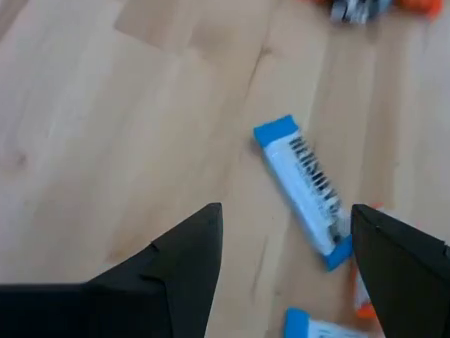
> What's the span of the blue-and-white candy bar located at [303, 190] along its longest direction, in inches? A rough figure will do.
4in
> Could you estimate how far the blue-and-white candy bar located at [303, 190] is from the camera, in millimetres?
188mm
